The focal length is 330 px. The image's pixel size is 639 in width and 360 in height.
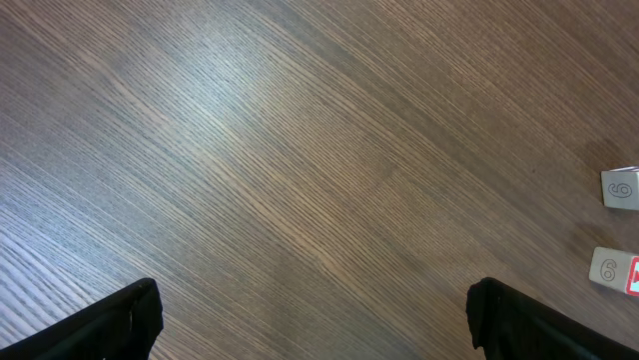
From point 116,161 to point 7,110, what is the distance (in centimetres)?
8.0

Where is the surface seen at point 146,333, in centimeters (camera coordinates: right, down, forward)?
(-4.8, 4.2, 8.8)

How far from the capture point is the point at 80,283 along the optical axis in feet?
0.765

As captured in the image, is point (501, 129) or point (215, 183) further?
point (501, 129)

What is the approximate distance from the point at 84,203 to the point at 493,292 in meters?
0.262

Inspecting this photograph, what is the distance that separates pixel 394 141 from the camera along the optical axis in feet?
0.830

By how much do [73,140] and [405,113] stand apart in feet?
0.807

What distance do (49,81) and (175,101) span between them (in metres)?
0.087

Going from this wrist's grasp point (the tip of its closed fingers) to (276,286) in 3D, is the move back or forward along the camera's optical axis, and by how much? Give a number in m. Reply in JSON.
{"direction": "forward", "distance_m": 0.152}

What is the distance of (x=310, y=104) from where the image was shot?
0.246 m

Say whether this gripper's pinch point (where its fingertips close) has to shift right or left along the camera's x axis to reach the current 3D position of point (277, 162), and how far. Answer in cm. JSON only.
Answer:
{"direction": "left", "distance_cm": 3.2}

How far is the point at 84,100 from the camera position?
0.754ft

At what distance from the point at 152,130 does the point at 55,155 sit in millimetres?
69

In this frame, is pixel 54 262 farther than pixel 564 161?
No

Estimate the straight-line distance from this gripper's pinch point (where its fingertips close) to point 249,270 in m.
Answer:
0.162

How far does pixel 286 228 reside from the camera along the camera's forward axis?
0.809 ft

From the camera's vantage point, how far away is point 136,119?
0.767ft

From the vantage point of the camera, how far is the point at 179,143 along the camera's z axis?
0.237 meters

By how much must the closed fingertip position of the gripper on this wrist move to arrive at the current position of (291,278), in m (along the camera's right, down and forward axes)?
(-0.022, 0.041, 0.153)

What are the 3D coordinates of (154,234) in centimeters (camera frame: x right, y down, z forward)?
(-12.3, 3.9, 23.7)

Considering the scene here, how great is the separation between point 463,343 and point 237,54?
11.41 inches

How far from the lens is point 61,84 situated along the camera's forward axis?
8.98 inches

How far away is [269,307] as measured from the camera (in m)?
0.247

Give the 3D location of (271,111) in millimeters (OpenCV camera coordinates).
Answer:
(-38, -52, 243)

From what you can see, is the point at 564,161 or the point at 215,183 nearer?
the point at 215,183
